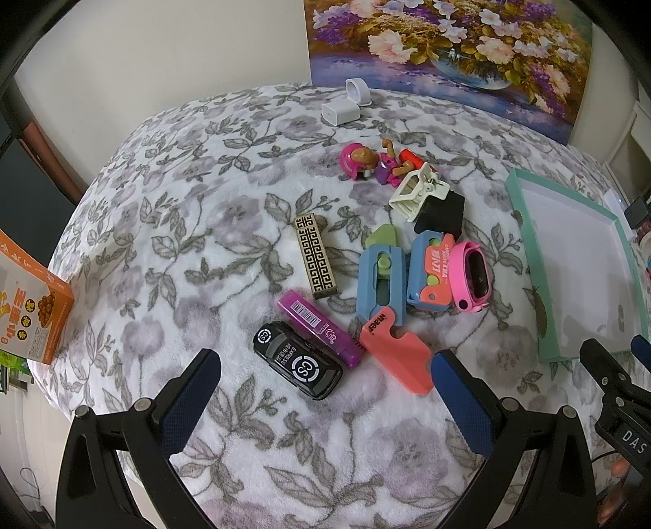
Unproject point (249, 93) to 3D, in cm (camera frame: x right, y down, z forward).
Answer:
(-16.0, -39.6, 40.6)

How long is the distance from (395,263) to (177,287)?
0.212 meters

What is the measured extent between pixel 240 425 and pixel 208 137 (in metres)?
0.418

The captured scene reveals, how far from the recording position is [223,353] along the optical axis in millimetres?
196

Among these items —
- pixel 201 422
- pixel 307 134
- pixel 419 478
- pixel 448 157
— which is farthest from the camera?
pixel 307 134

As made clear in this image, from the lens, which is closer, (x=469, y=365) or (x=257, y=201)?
(x=469, y=365)

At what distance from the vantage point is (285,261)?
228 millimetres

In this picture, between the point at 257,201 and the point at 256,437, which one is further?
the point at 257,201

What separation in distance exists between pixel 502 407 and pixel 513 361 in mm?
157

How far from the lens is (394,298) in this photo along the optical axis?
0.617 feet

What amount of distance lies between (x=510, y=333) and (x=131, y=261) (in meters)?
0.428

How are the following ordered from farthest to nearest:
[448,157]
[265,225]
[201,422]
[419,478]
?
[448,157], [265,225], [201,422], [419,478]

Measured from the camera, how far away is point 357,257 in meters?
0.223

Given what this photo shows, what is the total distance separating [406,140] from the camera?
27.9 centimetres

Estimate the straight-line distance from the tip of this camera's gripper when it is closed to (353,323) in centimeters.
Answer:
7.3

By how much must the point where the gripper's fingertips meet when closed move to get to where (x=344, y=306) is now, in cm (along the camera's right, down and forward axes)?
(1.7, -1.3, 7.5)

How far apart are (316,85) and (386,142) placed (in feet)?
0.918

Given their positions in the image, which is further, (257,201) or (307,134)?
(307,134)

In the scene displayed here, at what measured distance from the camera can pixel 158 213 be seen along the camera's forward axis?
0.897 feet

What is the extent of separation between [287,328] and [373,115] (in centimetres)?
33.9

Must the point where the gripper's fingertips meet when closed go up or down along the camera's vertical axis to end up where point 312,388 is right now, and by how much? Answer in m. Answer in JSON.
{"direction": "down", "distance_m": 0.039}

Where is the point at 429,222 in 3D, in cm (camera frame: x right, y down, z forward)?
(9.5, -5.1, 20.7)

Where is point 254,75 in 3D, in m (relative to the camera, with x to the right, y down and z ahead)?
(-0.153, -0.444, 0.393)

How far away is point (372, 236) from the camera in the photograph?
0.724ft

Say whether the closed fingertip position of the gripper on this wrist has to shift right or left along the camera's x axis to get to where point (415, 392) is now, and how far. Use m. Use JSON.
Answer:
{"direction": "right", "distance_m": 0.066}

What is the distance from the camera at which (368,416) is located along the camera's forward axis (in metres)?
0.167

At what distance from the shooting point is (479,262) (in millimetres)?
195
